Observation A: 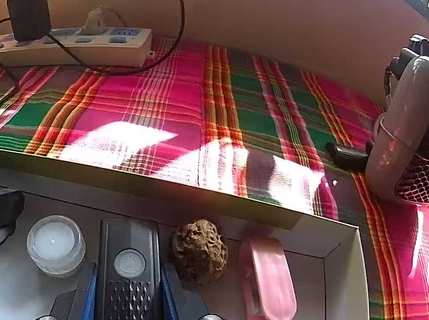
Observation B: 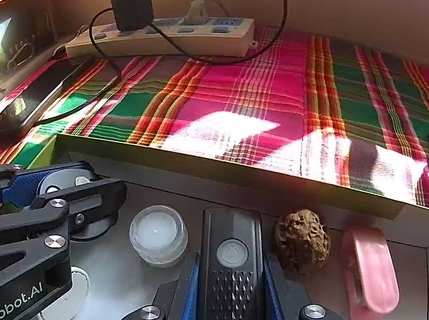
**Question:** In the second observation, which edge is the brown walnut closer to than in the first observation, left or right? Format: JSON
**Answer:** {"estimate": "right"}

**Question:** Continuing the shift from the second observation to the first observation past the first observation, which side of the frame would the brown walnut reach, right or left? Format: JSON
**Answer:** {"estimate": "left"}

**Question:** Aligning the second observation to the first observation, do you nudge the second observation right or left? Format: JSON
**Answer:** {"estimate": "left"}

